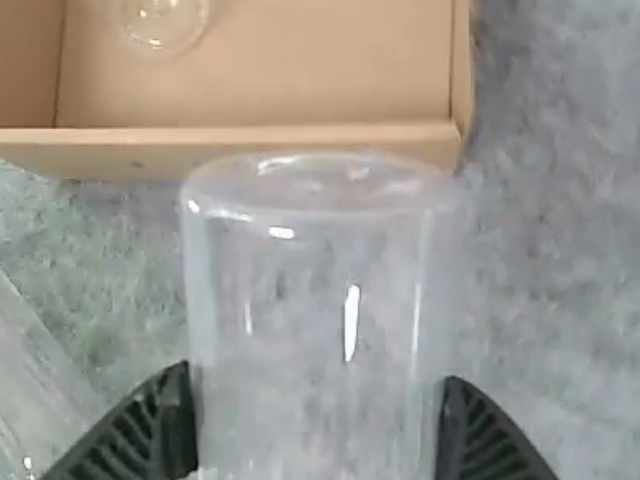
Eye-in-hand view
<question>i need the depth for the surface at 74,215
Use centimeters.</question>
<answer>About 28.4 cm from the camera.</answer>
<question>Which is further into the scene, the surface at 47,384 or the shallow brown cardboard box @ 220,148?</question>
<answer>The surface at 47,384 is the more distant one.</answer>
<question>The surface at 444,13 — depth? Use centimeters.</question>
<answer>I'd estimate 27.9 cm.</answer>
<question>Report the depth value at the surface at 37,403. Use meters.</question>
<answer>Depth: 0.270 m.</answer>
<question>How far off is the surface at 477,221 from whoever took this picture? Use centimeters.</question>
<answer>Its depth is about 26.1 cm.</answer>
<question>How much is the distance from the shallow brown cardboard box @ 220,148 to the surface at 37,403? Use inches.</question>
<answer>Around 4.8 in.</answer>
